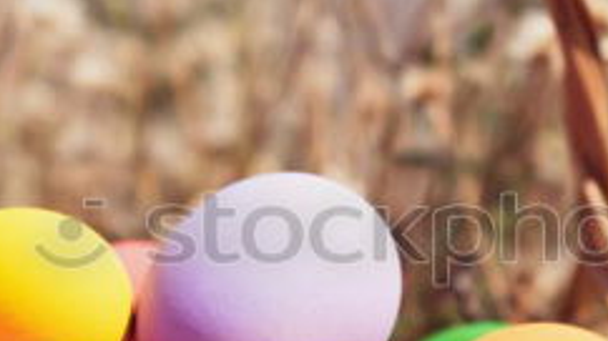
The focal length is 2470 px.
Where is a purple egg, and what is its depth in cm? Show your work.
Position in the image: (267, 284)
Endpoints: (136, 339), (390, 231)
Span in pixels = √((390 - 136)² + (339 - 231)²) = 276 px
Actual span ≈ 5.4 cm
Depth = focal length · actual span / span in pixels = 2470 · 5.4 / 276 = 48.3 cm
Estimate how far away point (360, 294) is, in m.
0.49
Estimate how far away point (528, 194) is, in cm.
67.8
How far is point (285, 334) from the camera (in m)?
0.48
